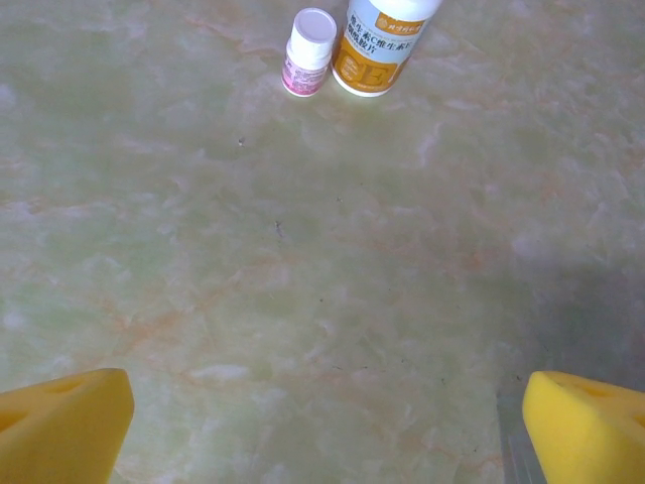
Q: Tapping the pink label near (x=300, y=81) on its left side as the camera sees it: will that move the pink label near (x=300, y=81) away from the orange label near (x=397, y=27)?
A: No
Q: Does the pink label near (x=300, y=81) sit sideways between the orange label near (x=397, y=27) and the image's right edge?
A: No
